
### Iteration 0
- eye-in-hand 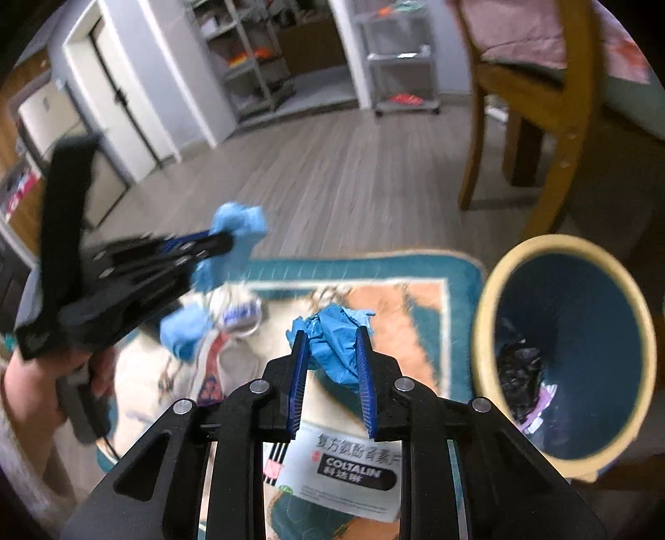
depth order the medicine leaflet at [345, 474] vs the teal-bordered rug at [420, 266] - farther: the teal-bordered rug

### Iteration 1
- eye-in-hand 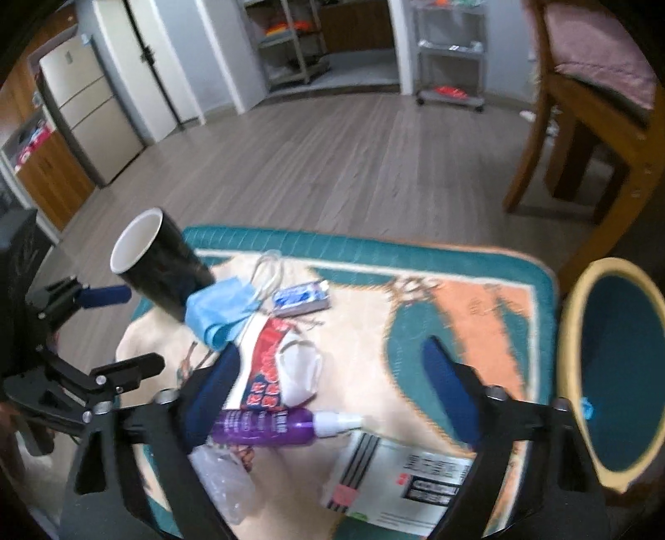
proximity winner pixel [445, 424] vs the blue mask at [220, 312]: pixel [445, 424]
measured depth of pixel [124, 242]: 213 mm
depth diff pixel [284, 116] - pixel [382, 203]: 550 mm

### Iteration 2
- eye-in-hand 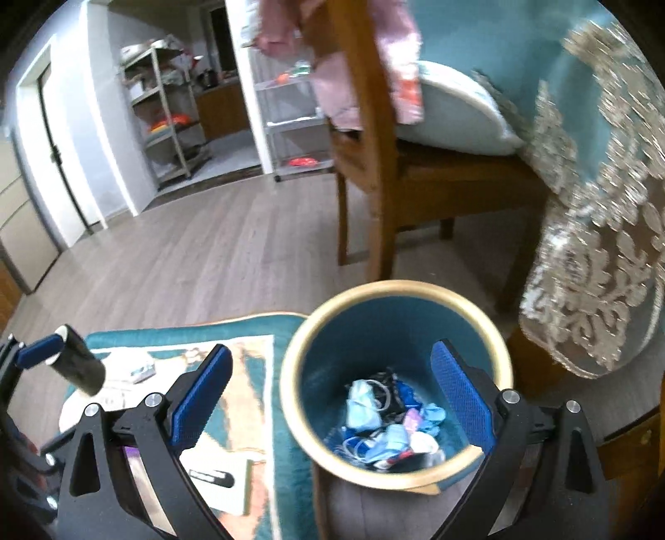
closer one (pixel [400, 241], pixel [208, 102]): pixel [400, 241]
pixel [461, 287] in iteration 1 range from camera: 224 mm

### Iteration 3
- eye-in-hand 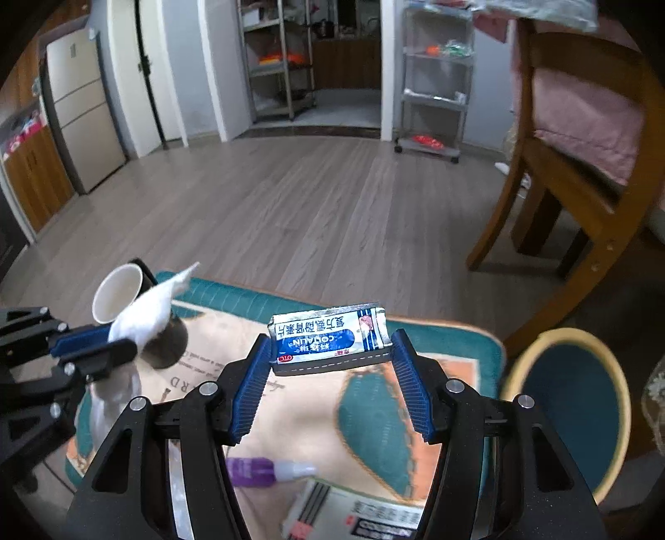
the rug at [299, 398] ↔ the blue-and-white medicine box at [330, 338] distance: 166 mm
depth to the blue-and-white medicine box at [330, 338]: 114 mm
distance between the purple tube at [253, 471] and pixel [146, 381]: 190 mm
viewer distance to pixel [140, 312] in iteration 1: 287 mm
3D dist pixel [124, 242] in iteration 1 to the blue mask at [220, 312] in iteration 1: 143 mm
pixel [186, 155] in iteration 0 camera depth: 1688 mm
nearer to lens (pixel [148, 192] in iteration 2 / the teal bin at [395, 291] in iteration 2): the teal bin at [395, 291] in iteration 2
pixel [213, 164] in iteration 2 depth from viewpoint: 1973 mm
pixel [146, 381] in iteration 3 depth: 242 mm
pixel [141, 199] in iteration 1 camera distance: 1079 mm
